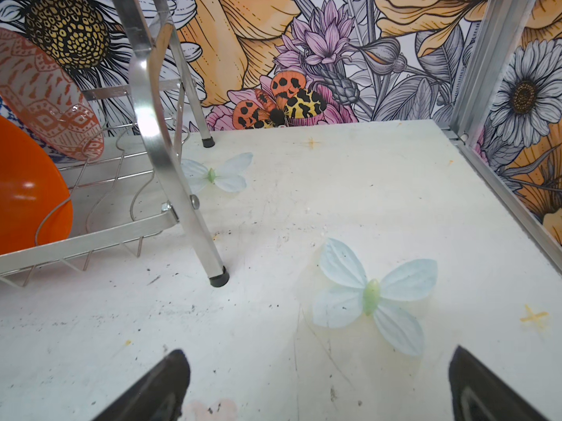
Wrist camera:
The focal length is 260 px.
Relative to the end effector, the plain orange bowl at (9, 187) falls on the left.
The distance from the camera to the plain orange bowl is 22.1 centimeters.
